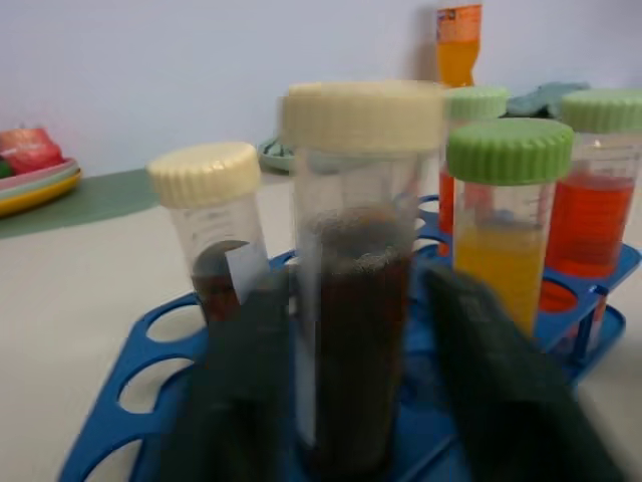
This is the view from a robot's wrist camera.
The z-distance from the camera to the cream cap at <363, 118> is 7.5 centimeters.
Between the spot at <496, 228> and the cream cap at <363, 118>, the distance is 6.6 centimeters.
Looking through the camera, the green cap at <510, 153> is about 10.5 centimeters away.
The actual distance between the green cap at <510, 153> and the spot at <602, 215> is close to 8.4 centimeters.
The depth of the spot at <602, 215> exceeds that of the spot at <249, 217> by 2.6 centimeters.
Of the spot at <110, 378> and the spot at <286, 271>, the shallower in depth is the spot at <286, 271>.
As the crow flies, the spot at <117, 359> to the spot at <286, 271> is 9.5 centimeters.
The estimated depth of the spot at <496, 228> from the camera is 11.9 centimeters.
